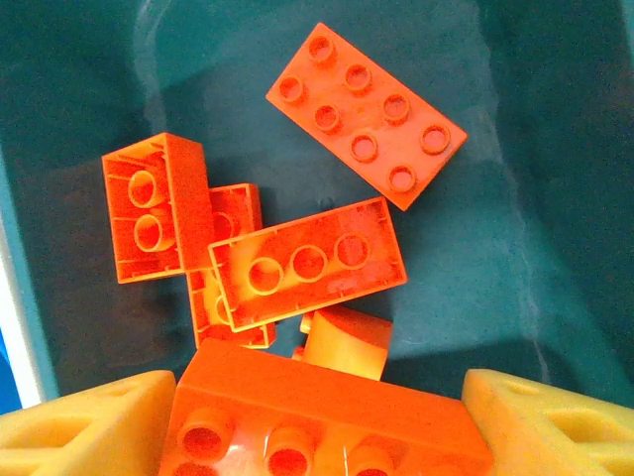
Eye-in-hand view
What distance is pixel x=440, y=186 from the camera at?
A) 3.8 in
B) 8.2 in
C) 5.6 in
C) 5.6 in

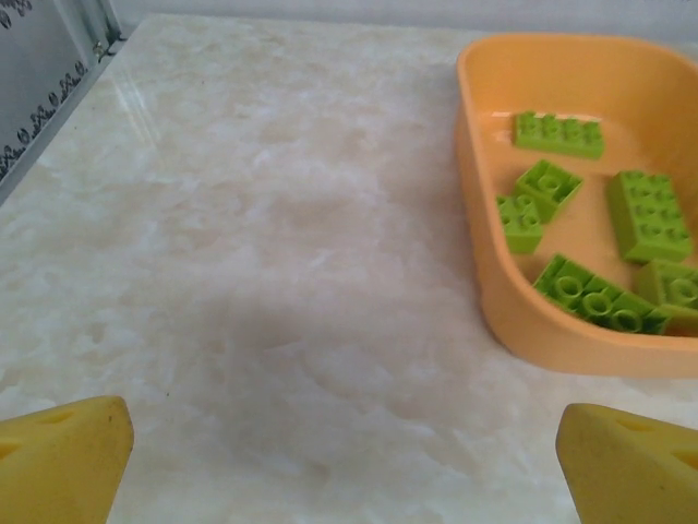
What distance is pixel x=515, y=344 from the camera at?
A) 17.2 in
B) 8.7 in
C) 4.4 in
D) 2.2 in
B) 8.7 in

